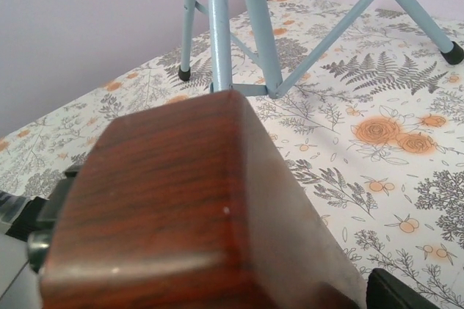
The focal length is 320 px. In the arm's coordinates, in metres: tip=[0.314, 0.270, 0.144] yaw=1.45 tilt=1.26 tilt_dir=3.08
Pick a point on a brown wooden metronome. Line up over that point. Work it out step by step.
Brown wooden metronome: pixel (196, 263)
Where the gripper would land: (265, 290)
Gap right in the picture ~ 0.002 m
Gap up in the picture ~ -0.023 m, after correcting for the viewing angle (in raw pixels, the point is above the landing spot)
Picture right, in the arm's axes = (cos(yaw), sin(yaw)) = (cos(1.45), sin(1.45)) = (0.121, 0.993)
Picture up, in the arm's axes = (-sin(yaw), cos(yaw)) = (-0.993, 0.121)
Move = gap right * picture right + gap up * picture up = 0.002 * (0.121, 0.993) + (-0.023) * (-0.993, 0.121) = (0.023, -0.001) m
Target = tip + move = (0.314, 0.270) + (0.023, -0.001) = (0.337, 0.269) m
Distance to move = sqrt(0.023**2 + (-0.001)**2) = 0.023 m
Lined up already (within 0.02 m)? 0.023 >= 0.02, so no
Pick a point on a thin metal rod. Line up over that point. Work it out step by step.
Thin metal rod: pixel (297, 73)
Where the gripper would land: (265, 290)
Gap right in the picture ~ 0.020 m
Gap up in the picture ~ 0.269 m
Picture right, in the arm's axes = (cos(yaw), sin(yaw)) = (cos(1.45), sin(1.45)) = (0.121, 0.993)
Picture up, in the arm's axes = (-sin(yaw), cos(yaw)) = (-0.993, 0.121)
Move = gap right * picture right + gap up * picture up = 0.020 * (0.121, 0.993) + 0.269 * (-0.993, 0.121) = (-0.265, 0.052) m
Target = tip + move = (0.314, 0.270) + (-0.265, 0.052) = (0.049, 0.322) m
Distance to move = sqrt((-0.265)**2 + 0.052**2) = 0.270 m
Lined up already (within 0.02 m)? 0.270 >= 0.02, so no
